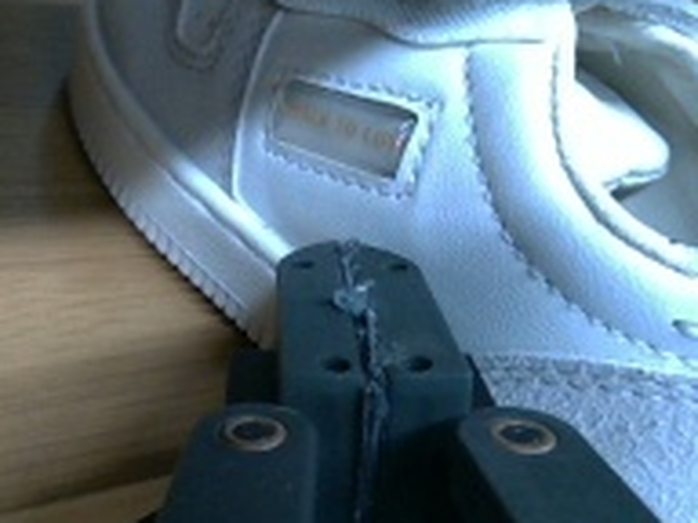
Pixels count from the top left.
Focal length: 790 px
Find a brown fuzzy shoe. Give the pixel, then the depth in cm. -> I don't see a brown fuzzy shoe.
Find the shoe and give the pixel. -> x=521, y=201
